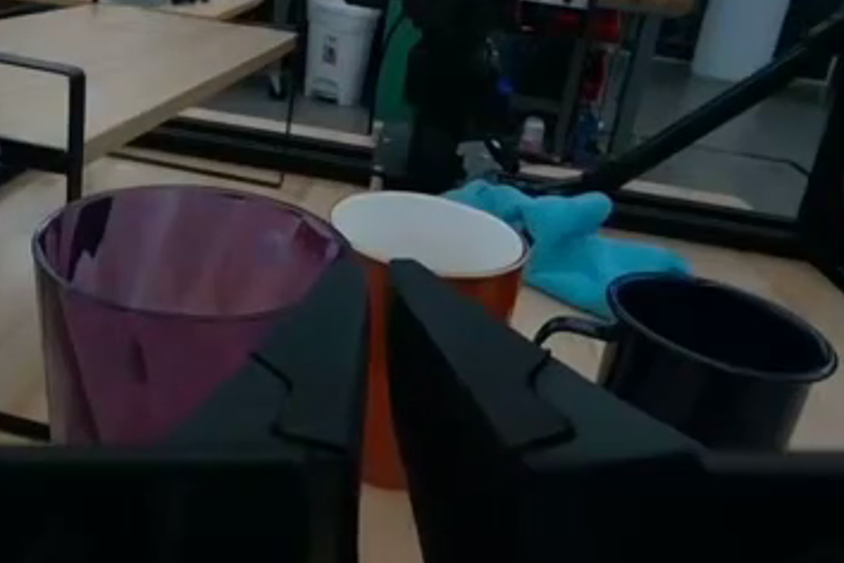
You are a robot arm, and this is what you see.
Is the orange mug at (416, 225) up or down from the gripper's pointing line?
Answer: down
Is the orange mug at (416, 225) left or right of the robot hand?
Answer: right
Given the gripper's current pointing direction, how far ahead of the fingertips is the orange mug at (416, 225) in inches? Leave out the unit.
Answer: 9.4
